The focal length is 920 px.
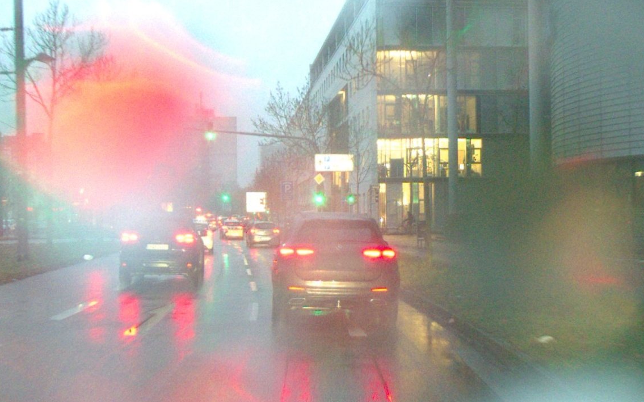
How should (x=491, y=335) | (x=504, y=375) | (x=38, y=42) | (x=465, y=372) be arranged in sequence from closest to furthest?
(x=504, y=375)
(x=491, y=335)
(x=465, y=372)
(x=38, y=42)

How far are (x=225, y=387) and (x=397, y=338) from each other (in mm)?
4293

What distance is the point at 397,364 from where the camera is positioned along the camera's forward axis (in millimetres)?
12320

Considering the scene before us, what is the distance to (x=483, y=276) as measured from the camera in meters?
19.4

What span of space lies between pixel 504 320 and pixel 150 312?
10.6 m

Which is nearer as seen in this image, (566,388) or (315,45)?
(566,388)

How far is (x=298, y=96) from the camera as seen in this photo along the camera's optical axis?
46.3 m

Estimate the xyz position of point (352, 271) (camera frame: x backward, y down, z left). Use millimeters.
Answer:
(-12508, 914, -411)

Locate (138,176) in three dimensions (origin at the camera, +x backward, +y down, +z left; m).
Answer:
(-20.68, -0.52, 4.13)

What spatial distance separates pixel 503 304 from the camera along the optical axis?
46.0ft

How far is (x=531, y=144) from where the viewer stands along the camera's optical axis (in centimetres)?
4154

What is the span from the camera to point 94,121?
48.6 metres

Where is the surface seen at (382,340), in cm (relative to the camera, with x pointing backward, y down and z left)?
(-1243, 181, -82)

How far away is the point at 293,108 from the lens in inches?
1829

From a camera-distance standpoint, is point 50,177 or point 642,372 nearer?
point 642,372

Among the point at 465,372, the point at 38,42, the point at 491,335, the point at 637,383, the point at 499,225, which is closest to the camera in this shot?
the point at 637,383

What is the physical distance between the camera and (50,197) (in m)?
35.4

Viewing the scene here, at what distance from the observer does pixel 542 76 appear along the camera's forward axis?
41.6m

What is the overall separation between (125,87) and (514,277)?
33.5 meters

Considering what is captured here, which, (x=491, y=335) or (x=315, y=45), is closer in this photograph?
(x=491, y=335)

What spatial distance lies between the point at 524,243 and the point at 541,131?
16.7ft

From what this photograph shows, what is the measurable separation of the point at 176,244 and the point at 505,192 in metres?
37.8

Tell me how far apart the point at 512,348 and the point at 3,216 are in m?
71.6
